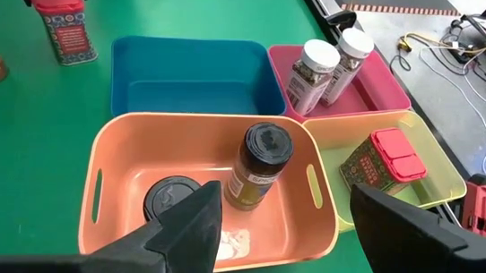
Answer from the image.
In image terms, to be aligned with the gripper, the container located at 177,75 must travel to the right.
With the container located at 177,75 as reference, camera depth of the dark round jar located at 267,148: closer.
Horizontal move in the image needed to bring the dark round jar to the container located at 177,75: left.
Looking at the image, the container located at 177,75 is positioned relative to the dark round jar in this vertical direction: up.
